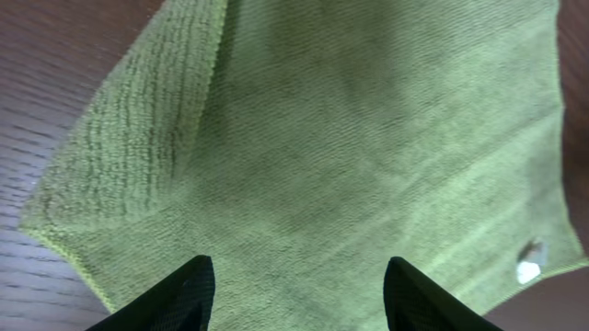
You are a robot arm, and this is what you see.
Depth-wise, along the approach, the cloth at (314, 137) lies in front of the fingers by 7.7 cm.
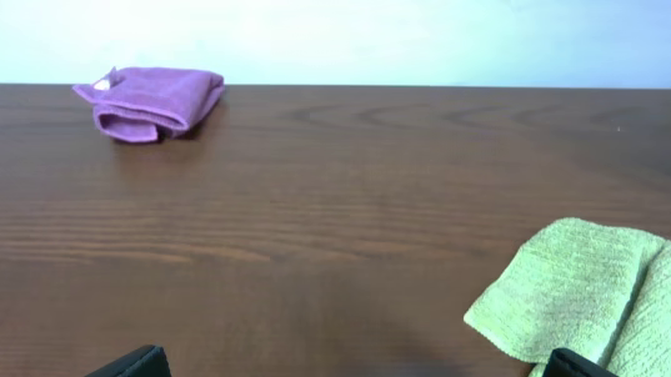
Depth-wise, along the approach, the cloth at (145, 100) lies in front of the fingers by 37.9 cm.
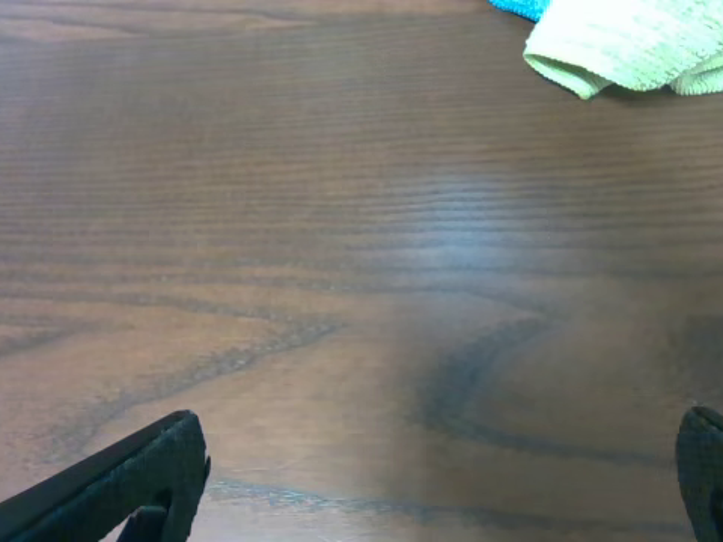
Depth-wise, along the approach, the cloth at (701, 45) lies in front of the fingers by 16.1 cm.
